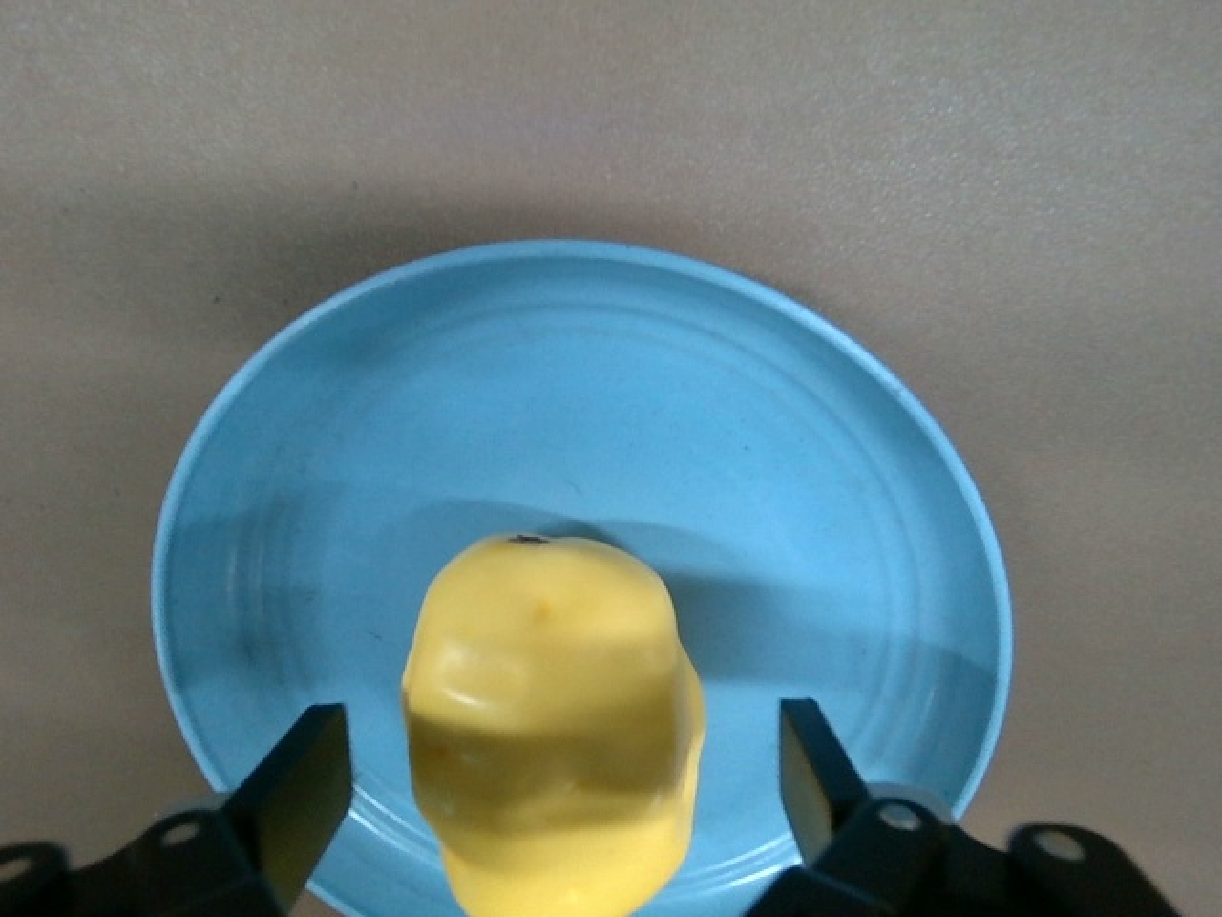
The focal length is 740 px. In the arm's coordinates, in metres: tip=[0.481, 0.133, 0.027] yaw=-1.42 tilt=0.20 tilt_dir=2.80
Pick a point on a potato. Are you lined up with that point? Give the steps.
Potato: pixel (556, 728)
Going straight down, the gripper lands at: (566, 730)
Error right in the picture ~ 0.000 m
Error up in the picture ~ 0.011 m
Picture right, in the arm's axes = (cos(yaw), sin(yaw)) = (cos(-1.42), sin(-1.42)) = (0.150, -0.989)
Picture up, in the arm's axes = (-sin(yaw), cos(yaw)) = (0.989, 0.150)
Move = error right * picture right + error up * picture up = 0.000 * (0.150, -0.989) + 0.011 * (0.989, 0.150) = (0.011, 0.002) m
Target = tip + move = (0.481, 0.133) + (0.011, 0.002) = (0.492, 0.135) m
Length of the move = sqrt(0.011**2 + 0.002**2) = 0.011 m
Lined up (within 0.02 m)? 0.011 < 0.02, so yes
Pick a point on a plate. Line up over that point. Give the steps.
Plate: pixel (764, 438)
Going straight down, the gripper lands at: (566, 730)
Error right in the picture ~ 0.044 m
Error up in the picture ~ 0.060 m
Picture right, in the arm's axes = (cos(yaw), sin(yaw)) = (cos(-1.42), sin(-1.42)) = (0.150, -0.989)
Picture up, in the arm's axes = (-sin(yaw), cos(yaw)) = (0.989, 0.150)
Move = error right * picture right + error up * picture up = 0.044 * (0.150, -0.989) + 0.060 * (0.989, 0.150) = (0.066, -0.035) m
Target = tip + move = (0.481, 0.133) + (0.066, -0.035) = (0.547, 0.098) m
Length of the move = sqrt(0.066**2 + (-0.035)**2) = 0.075 m
Lined up before the move (within 0.02 m)? 0.075 >= 0.02, so no
